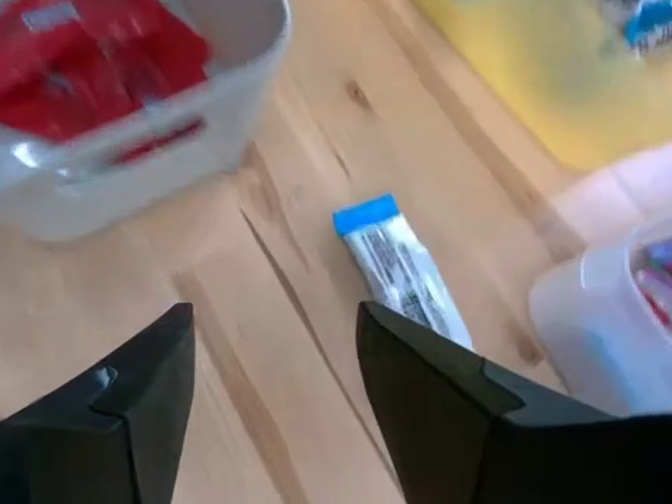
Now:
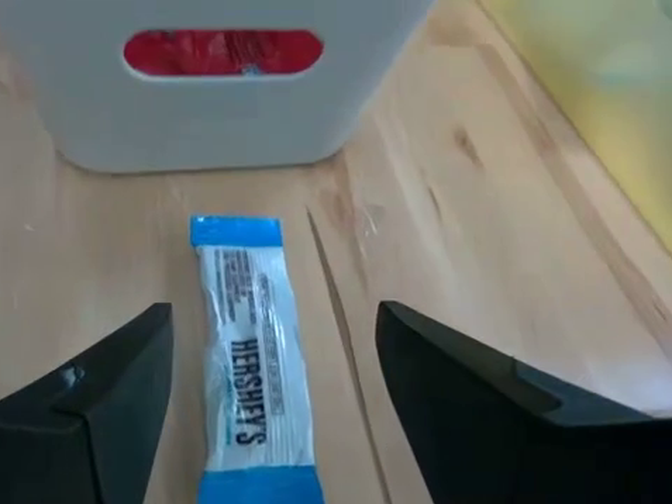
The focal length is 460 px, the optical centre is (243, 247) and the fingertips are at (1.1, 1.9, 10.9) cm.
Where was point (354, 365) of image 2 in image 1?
[317, 340]
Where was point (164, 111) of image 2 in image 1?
[101, 196]
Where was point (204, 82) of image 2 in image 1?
[126, 173]
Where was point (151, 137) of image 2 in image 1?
[97, 210]
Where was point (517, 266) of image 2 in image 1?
[419, 196]
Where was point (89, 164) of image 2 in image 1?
[56, 238]
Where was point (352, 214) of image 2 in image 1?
[277, 198]
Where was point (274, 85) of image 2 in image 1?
[180, 152]
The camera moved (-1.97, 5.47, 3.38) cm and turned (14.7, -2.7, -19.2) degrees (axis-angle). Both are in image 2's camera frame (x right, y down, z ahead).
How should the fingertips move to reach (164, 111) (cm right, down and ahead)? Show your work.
Same point in image 1: (101, 196)
Lens distortion: small
Without the rotation = (101, 196) rotated by (-14.7, 2.7, 19.2) degrees = (130, 273)
Shift in y = 273 - 111 = 162 px
Pixels from centre = 273 - 247 = 26 px
Depth = (focal length · move down - pixels from centre · move ahead) / shift = (460 · 5.47 - 26 · 3.38) / 162 = (2516.2 - 87.88) / 162 = 2428.32 / 162 = 15.0 cm
Right of the camera = (x - centre x) · depth / focal length = (164 - 243) · 15.0 / 460 = -2.6 cm
Down from the camera = (y - centre y) · depth / focal length = (111 - 247) · 15.0 / 460 = -4.4 cm
From the fingertips = (right, down, depth) - fingertips = (-2.6, -4.4, 15.0) - (1.1, 1.9, 10.9) = (-3.7, -6.3, 4.1) cm
Between the fingers? no
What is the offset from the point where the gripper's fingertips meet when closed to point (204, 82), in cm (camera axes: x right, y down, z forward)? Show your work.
Same point in image 1: (126, 173)
Lens distortion: small
Without the rotation = (126, 173) rotated by (-14.7, 2.7, 19.2) degrees = (161, 260)
Shift in y = 260 - 82 = 178 px
Pixels from centre = 260 - 247 = 13 px
Depth = (focal length · move down - pixels from centre · move ahead) / shift = (460 · 5.47 - 13 · 3.38) / 178 = (2516.2 - 43.94) / 178 = 2472.26 / 178 = 13.9 cm
Right of the camera = (x - centre x) · depth / focal length = (204 - 243) · 13.9 / 460 = -1.2 cm
Down from the camera = (y - centre y) · depth / focal length = (82 - 247) · 13.9 / 460 = -5.0 cm
From the fingertips = (right, down, depth) - fingertips = (-1.2, -5.0, 13.9) - (1.1, 1.9, 10.9) = (-2.3, -6.9, 3.0) cm
Between the fingers? no
